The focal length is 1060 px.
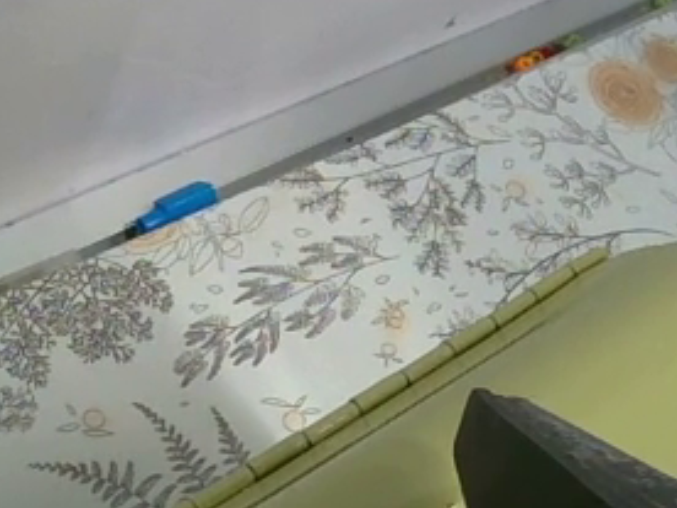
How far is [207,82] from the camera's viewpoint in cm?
39.9

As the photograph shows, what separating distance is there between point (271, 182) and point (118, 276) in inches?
3.16

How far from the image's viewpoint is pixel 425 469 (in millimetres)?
163

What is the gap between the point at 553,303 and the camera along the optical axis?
21.0 cm

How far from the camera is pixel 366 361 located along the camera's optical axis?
407 mm

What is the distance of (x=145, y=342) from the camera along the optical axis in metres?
0.377

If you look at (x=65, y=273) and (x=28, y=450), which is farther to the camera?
(x=65, y=273)

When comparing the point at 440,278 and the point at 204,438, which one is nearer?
the point at 204,438

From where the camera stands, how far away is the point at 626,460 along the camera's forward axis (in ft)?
0.403

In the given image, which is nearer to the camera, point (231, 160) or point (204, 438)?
point (204, 438)

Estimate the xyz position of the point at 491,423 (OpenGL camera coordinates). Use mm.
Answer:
(20, -23, -146)

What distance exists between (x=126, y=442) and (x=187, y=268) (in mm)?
75

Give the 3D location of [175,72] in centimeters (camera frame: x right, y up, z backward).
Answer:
(-5.9, 6.5, -37.5)

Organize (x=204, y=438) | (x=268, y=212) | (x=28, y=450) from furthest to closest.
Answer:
(x=268, y=212), (x=204, y=438), (x=28, y=450)

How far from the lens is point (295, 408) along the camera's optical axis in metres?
0.387

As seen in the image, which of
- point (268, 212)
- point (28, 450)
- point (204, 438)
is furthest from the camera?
point (268, 212)

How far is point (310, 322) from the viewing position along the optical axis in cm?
40.7

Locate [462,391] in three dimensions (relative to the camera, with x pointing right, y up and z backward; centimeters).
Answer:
(2.0, -2.3, -17.9)

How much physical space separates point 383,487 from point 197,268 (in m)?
0.249

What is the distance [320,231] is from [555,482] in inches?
12.24

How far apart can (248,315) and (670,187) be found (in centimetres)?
22.4

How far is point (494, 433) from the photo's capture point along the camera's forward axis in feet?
0.478

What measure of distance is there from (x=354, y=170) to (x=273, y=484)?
29.1cm
